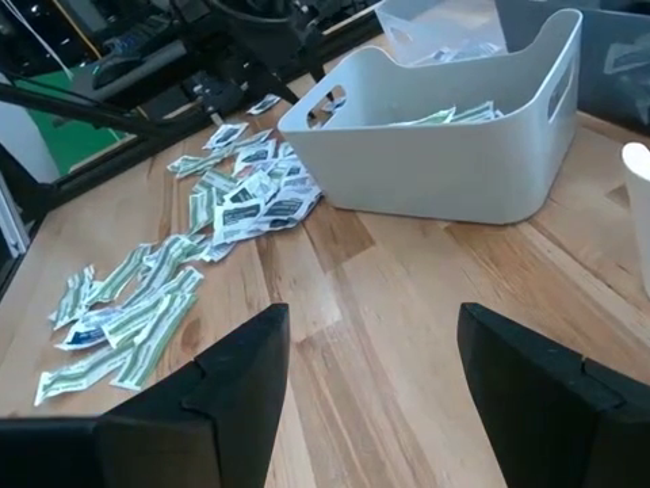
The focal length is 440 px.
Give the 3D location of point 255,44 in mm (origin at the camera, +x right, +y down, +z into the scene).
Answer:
(-72, -209, 456)

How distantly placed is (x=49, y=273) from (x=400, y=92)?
45.1cm

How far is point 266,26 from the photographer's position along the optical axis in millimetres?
433

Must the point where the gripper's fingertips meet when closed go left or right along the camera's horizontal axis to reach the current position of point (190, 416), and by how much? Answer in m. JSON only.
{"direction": "left", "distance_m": 0.031}

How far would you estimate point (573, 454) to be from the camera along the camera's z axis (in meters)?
0.061

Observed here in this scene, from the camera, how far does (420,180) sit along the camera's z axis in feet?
0.938

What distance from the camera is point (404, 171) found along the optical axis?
0.286 meters

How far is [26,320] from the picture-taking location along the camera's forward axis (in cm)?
46.1

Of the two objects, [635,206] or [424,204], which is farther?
[424,204]

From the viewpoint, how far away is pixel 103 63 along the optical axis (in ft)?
3.392

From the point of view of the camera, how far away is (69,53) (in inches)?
136.72

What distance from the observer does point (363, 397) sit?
0.232 meters

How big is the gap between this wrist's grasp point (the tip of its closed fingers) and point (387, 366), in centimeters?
14.3

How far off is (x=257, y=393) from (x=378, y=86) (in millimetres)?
378

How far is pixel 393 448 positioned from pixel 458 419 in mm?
34

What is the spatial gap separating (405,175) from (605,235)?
12.4 centimetres

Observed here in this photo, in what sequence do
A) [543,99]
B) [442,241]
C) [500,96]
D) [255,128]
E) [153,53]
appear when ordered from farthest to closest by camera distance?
[153,53] → [255,128] → [500,96] → [442,241] → [543,99]

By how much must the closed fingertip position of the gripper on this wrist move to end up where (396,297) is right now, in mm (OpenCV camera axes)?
(32, 15, 167)

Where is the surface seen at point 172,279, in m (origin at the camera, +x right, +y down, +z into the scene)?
(-0.137, 0.032, 0.396)

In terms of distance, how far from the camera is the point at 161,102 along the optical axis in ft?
3.350

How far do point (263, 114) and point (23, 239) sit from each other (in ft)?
1.267

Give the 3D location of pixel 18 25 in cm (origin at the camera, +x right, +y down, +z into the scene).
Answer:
(-228.3, -162.9, 328.3)

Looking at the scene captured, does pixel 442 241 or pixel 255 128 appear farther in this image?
pixel 255 128

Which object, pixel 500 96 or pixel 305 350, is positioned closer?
pixel 305 350

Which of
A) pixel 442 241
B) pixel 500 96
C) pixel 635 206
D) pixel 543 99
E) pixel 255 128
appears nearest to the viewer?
pixel 635 206

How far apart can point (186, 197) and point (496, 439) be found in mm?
491

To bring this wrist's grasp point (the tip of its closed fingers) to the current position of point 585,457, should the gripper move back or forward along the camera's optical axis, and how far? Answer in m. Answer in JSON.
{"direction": "back", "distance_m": 0.050}
